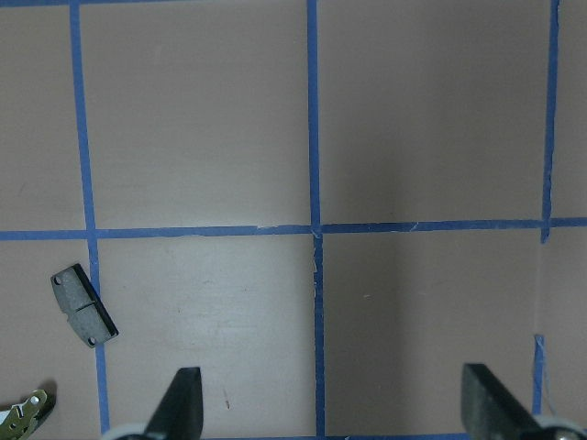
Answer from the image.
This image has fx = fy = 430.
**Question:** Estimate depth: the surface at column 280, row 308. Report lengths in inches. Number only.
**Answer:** 18

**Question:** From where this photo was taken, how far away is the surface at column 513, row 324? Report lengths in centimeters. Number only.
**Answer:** 46

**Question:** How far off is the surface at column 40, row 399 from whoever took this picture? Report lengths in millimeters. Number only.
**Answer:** 456

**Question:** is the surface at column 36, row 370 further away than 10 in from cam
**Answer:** yes

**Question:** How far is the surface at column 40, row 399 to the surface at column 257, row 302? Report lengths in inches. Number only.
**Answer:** 10

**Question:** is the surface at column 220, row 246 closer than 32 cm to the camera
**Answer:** no

